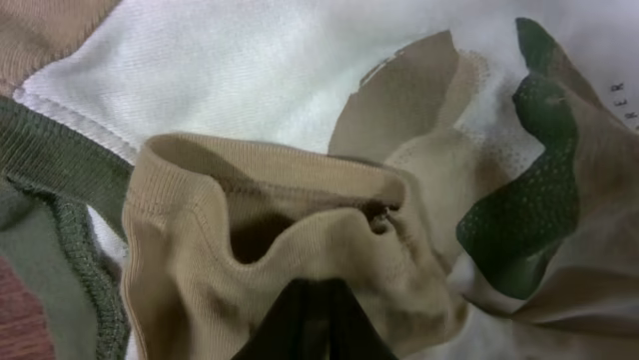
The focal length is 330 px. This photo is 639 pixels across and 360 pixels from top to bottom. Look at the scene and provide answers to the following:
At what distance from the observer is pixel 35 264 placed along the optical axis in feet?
0.297

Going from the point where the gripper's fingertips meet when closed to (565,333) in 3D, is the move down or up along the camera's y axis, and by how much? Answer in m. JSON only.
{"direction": "down", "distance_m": 0.022}

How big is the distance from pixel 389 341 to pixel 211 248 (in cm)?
6.4

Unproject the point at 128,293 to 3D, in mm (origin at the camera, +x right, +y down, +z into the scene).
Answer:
(-55, 32, 92)

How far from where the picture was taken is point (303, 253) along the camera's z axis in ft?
0.300

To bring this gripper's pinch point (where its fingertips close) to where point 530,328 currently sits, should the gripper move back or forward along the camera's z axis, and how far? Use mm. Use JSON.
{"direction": "forward", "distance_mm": 19}

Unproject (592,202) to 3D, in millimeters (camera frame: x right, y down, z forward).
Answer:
(84, 7, 99)

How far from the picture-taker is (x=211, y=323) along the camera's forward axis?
9.7 centimetres

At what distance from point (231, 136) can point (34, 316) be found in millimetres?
78

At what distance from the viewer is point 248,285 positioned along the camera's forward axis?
0.302 ft

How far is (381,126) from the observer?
0.094 m

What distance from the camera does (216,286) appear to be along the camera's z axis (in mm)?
94

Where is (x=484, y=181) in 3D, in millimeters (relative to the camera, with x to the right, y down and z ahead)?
(50, 0, 98)

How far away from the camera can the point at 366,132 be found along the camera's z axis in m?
0.094

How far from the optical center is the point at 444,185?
0.320ft

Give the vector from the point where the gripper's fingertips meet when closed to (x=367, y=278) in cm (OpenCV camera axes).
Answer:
(1.5, -0.5, 0.2)

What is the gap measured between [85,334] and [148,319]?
0.065 feet

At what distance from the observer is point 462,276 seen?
4.11 inches

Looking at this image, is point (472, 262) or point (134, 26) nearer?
point (134, 26)

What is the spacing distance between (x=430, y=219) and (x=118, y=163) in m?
0.092

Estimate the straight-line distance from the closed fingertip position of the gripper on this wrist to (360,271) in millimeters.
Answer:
15

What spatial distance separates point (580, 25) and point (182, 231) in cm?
13.0

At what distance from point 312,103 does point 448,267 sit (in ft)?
0.219
